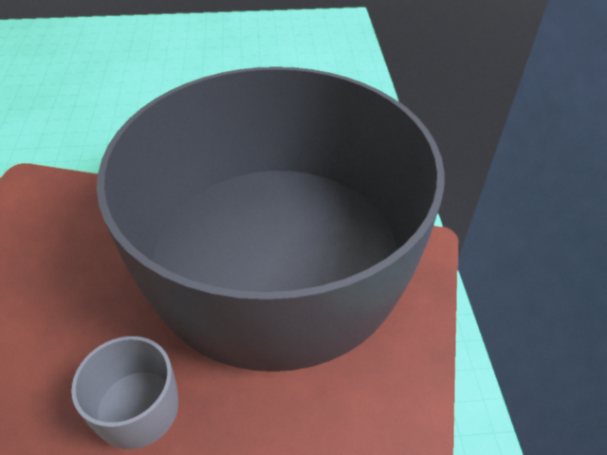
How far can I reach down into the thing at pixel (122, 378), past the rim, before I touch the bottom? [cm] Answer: 4
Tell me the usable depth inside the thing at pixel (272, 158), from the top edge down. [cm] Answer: 10
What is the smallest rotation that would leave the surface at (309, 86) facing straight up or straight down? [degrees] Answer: 89
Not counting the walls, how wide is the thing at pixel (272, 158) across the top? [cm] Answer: 22
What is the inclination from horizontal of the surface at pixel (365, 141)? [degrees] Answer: 84
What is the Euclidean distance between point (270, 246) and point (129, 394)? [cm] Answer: 16
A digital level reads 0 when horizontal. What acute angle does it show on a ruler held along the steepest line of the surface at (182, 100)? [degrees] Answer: 89
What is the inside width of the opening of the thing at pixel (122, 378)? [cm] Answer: 5
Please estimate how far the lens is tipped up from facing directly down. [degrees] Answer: 42
